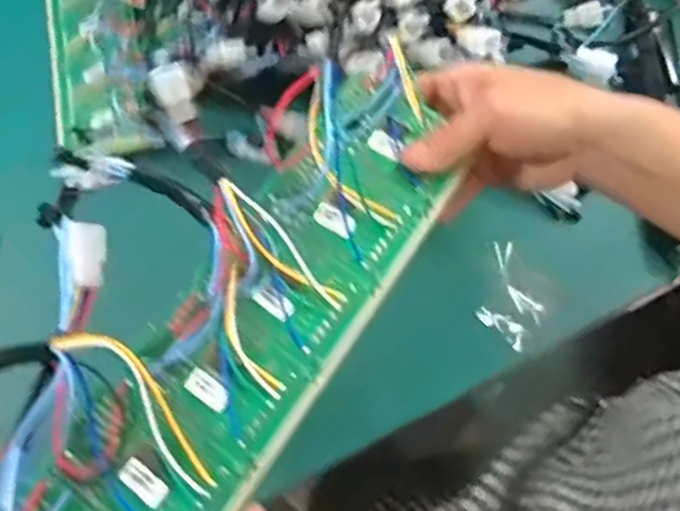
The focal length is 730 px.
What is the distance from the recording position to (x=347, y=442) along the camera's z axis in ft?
2.043

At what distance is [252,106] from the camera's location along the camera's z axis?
0.587 meters

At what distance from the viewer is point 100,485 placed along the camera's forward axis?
0.322m

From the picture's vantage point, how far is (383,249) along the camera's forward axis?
0.363 metres

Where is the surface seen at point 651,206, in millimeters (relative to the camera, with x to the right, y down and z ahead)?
(160, -28, 376)

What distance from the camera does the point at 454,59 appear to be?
1.677 feet

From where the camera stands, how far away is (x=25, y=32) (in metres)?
0.799

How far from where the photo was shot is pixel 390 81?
0.378 metres

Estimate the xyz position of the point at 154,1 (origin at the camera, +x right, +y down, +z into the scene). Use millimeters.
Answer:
(-164, -226, 616)

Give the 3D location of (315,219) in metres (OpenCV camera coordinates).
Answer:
(-0.012, -0.020, 0.365)

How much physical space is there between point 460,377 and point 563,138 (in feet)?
1.027

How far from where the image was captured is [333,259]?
14.16 inches

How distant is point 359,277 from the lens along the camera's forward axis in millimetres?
358

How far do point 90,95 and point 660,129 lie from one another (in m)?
0.456

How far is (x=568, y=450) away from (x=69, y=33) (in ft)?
1.718

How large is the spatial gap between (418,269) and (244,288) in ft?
1.026

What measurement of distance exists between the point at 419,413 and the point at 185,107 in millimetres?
351
